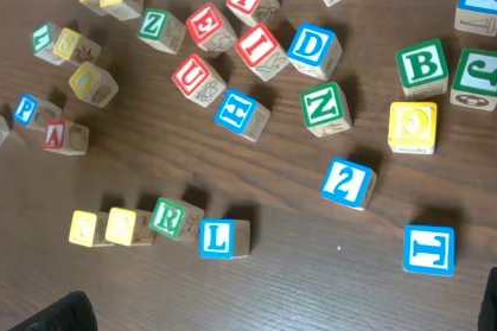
Question: How far is the fingertip position from the blue-faced cube at [428, 240]? Report lengths in inches.
Answer: about 7.1in

Question: Give me the depth of the blue-edged cube at [349, 179]. Report lengths in inches.
Answer: about 10.6in

Question: how much further forward from fingertips to the yellow cube at [413, 121]
Report lengths in inches.
Answer: about 7.1in

Question: Does aligning the hand with the yellow cube at [413, 121] involve moving right?
Answer: yes

Question: Would lining up on the blue-edged cube at [349, 179] mean heading right?
Answer: yes

